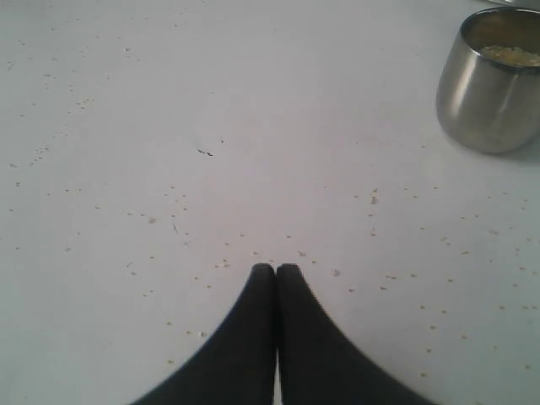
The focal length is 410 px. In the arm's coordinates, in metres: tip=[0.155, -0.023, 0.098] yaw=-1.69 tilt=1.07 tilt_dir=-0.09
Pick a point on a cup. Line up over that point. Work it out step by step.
Cup: pixel (489, 84)
Where the gripper would land: (282, 399)
Gap right in the picture ≈ 0.125 m
Gap up in the picture ≈ 0.151 m
Picture right, in the arm's axes = (cos(yaw), sin(yaw)) = (cos(-1.69), sin(-1.69)) = (-0.119, -0.993)
Picture up, in the arm's axes = (-sin(yaw), cos(yaw)) = (0.993, -0.119)
Move = gap right × picture right + gap up × picture up = 0.125 × (-0.119, -0.993) + 0.151 × (0.993, -0.119) = (0.135, -0.142) m
Target = tip + move = (0.155, -0.023) + (0.135, -0.142) = (0.290, -0.165) m
Distance to move = √(0.135² + (-0.142)²) = 0.196 m
Lined up before moving (within 0.02 m)? 0.196 ≥ 0.02, so no
